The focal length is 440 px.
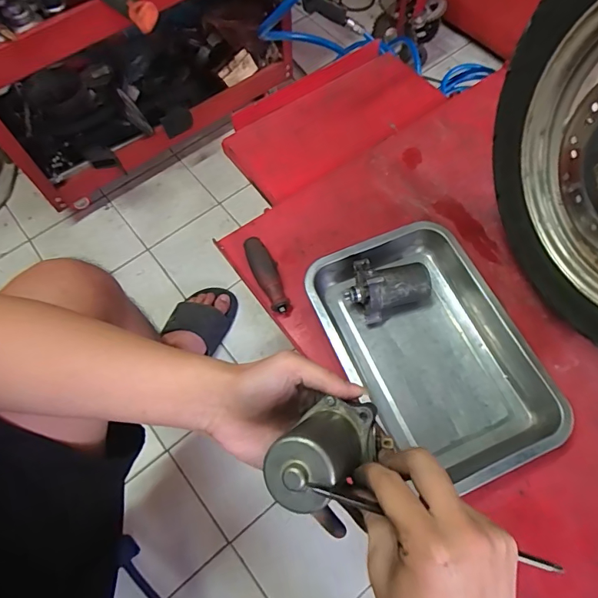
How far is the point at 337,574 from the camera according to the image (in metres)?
0.749

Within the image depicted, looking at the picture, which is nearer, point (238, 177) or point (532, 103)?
point (532, 103)

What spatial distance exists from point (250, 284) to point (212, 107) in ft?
2.245

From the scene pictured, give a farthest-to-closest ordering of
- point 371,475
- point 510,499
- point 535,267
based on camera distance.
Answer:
point 535,267 > point 510,499 > point 371,475

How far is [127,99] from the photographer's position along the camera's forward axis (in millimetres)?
1011

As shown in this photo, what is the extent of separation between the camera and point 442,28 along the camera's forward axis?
1.226 metres

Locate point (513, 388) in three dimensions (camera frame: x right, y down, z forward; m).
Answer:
(0.264, 0.110, 0.540)

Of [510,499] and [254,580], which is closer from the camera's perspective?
[510,499]

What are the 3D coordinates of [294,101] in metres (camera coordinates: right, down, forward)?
(-0.007, -0.344, 0.766)

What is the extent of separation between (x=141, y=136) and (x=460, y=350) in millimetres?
857

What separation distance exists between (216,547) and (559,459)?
57.1 centimetres

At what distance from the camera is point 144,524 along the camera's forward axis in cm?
78.2

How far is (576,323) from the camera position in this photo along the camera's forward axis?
520 mm

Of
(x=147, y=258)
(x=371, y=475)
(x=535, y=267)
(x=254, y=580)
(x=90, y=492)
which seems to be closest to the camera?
(x=371, y=475)

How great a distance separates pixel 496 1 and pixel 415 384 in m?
1.124

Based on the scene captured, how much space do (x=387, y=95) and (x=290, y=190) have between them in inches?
10.52

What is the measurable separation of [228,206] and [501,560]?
3.134ft

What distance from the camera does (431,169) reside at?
68.5 centimetres

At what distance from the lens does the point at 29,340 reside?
1.099 ft

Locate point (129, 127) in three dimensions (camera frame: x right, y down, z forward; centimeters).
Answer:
(-39.6, -40.2, 103.0)

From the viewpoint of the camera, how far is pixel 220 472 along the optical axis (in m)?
0.818

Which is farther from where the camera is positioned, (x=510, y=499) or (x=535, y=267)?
(x=535, y=267)

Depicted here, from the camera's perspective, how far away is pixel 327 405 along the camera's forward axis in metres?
0.342
